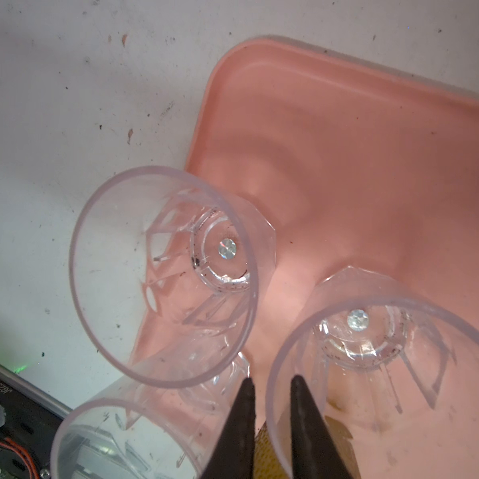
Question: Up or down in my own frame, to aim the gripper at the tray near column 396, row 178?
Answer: up

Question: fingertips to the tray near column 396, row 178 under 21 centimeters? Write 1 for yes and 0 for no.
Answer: 1

